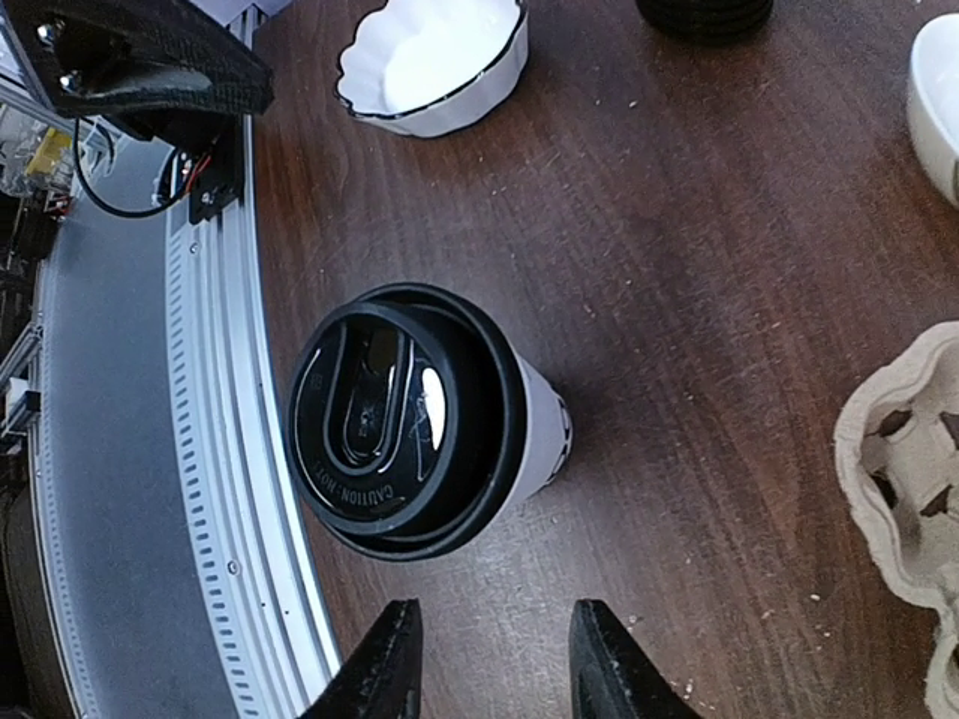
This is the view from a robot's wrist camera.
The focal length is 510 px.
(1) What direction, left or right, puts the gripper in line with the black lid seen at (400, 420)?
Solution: left
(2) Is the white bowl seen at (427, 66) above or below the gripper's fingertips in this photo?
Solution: above
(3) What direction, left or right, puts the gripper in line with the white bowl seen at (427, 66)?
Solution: left
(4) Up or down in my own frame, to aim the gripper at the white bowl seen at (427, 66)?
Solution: up
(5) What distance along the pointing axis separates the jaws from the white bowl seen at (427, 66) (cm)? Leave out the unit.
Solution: 30.9
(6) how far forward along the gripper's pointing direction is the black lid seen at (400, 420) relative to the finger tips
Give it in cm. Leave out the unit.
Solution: 6.0
